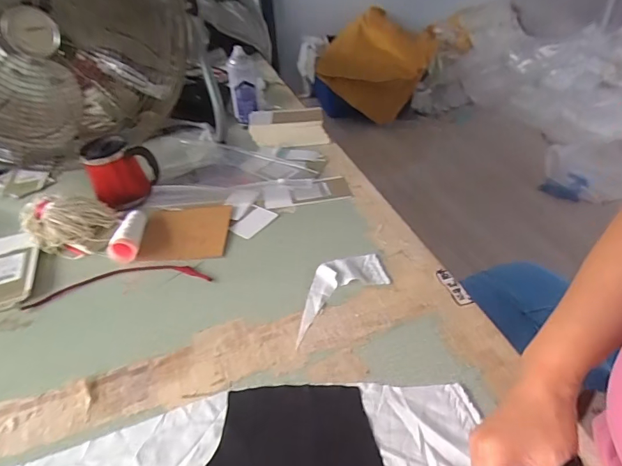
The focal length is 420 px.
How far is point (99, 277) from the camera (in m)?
0.644
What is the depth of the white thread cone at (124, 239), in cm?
71.5
